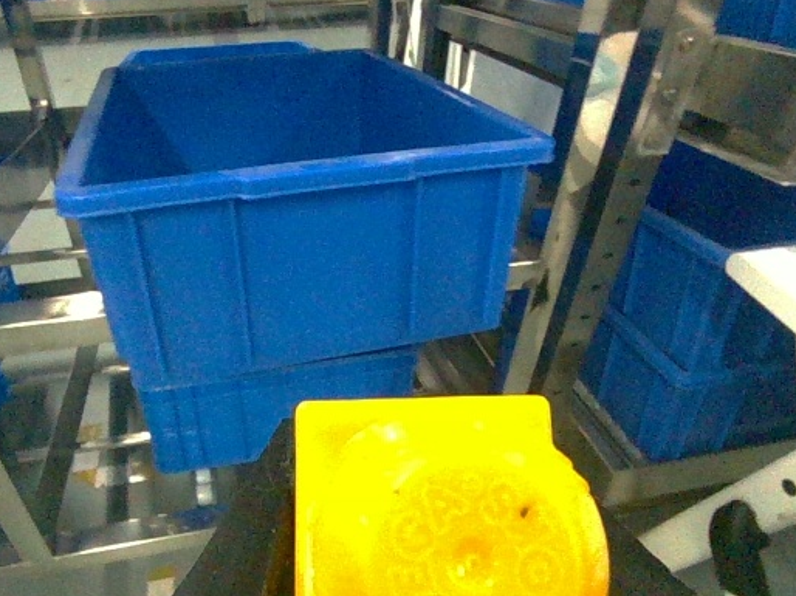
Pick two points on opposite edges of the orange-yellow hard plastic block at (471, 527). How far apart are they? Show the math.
Real size ~ 3.4 cm
Edge pixels: (296, 527), (603, 527)
Size in pixels = 603 - 296 = 307 px
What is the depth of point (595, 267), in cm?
75.4
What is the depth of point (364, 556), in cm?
6.2
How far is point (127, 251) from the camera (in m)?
0.420
